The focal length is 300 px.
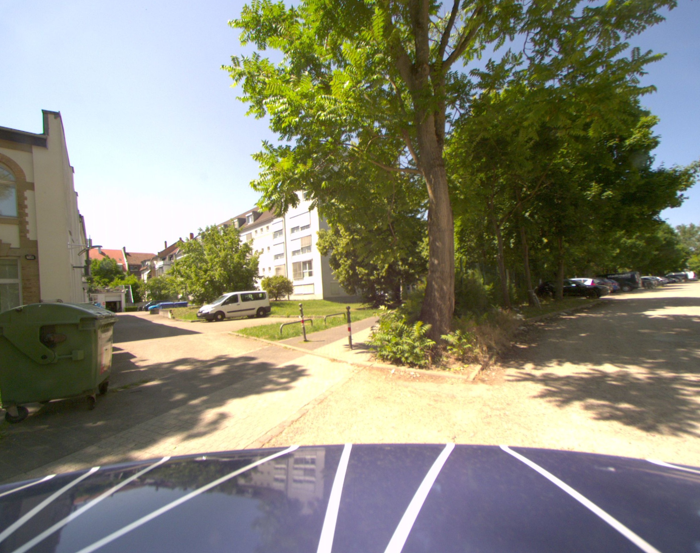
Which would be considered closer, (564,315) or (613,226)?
(564,315)

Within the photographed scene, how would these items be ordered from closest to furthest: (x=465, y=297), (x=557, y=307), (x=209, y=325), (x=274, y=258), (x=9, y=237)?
1. (x=465, y=297)
2. (x=9, y=237)
3. (x=557, y=307)
4. (x=209, y=325)
5. (x=274, y=258)

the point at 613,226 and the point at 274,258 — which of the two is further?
the point at 274,258

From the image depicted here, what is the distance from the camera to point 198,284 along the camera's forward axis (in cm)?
2650

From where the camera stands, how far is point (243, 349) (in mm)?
8718

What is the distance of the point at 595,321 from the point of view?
10.6 metres

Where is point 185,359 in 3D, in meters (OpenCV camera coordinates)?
(-4.25, 2.16, 7.70)

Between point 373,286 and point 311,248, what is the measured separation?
16.6 m

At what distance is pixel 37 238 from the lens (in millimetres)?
11227

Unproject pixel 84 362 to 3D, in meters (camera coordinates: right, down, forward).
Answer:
(-3.46, 1.12, 3.87)

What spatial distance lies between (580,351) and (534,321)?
4073 millimetres

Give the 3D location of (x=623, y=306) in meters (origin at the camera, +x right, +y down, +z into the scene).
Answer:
(13.87, 1.53, 15.38)

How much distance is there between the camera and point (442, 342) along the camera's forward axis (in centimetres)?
539

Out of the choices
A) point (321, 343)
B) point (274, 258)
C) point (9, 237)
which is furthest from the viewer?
point (274, 258)

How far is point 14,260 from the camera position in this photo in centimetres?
1099

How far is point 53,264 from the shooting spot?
37.5ft

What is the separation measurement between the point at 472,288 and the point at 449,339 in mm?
3643

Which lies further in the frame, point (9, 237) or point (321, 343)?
point (9, 237)

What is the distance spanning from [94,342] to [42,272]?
10.7 meters

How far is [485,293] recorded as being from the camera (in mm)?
10632

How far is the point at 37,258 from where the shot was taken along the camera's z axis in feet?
36.6

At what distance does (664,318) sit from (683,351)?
5740mm

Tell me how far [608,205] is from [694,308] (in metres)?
5.38
